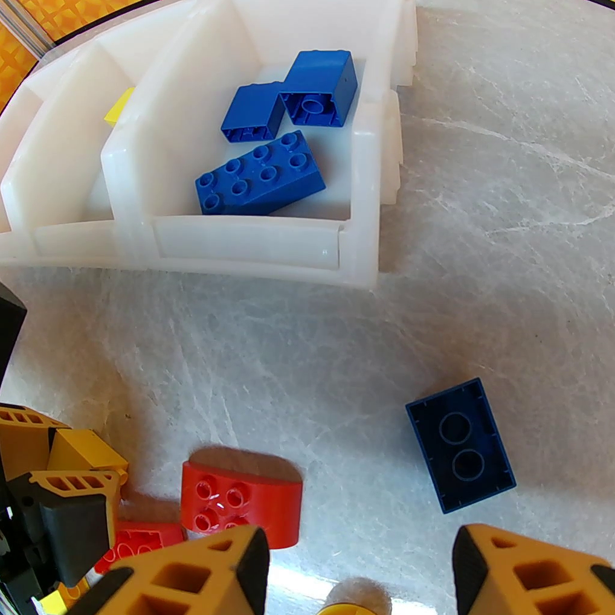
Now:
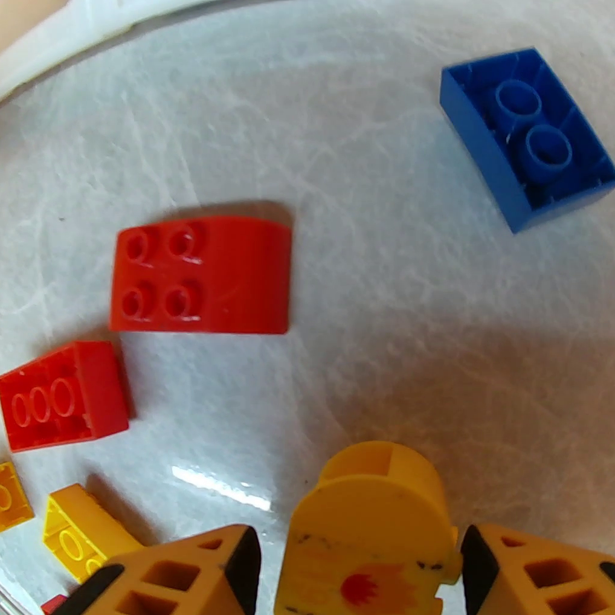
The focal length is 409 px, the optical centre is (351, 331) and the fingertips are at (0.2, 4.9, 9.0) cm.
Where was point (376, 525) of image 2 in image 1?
out of view
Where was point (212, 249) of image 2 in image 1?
[254, 504]
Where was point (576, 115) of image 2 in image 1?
[495, 437]
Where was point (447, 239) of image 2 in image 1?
[400, 501]
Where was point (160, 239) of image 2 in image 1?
[220, 491]
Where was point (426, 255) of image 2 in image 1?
[385, 510]
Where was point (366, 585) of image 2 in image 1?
out of view
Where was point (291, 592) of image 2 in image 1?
out of view
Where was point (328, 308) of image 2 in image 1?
[324, 533]
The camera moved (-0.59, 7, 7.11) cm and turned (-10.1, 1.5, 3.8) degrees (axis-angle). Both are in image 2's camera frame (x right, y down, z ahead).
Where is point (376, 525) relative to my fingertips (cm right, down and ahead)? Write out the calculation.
In image 1: out of view, so can't triangulate
Depth by eye ≈ 8.0 cm
Right of the camera ≈ 0.5 cm
Down from the camera ≈ 4.2 cm
Offset = (right, down, depth) − fingertips = (0.5, 4.2, 8.0) − (0.2, 4.9, 9.0) = (0.3, -0.7, -1.0) cm
Is that point where the fingertips would close? maybe
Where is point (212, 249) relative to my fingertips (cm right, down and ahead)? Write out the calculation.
In image 1: (254, 504)
Lens distortion: too large to triangulate
Depth by eye ≈ 10.1 cm
Right of the camera ≈ -3.6 cm
Down from the camera ≈ -2.2 cm
Offset = (right, down, depth) − fingertips = (-3.6, -2.2, 10.1) − (0.2, 4.9, 9.0) = (-3.8, -7.1, 1.1) cm
Is that point where the fingertips would close? no
